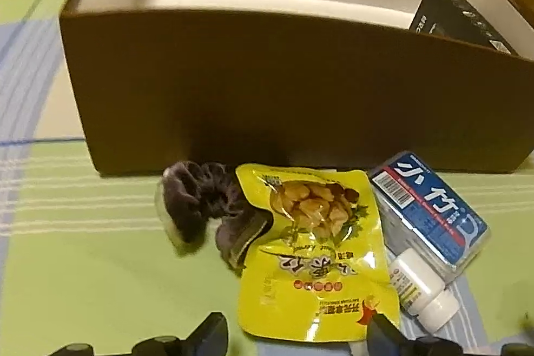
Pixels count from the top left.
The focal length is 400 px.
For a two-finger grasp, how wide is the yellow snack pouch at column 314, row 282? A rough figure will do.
About 7 cm
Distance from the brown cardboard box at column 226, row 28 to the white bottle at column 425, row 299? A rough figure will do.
About 17 cm
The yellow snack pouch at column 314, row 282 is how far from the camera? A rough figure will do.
About 21 cm
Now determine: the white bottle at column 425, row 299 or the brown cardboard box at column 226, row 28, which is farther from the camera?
The white bottle
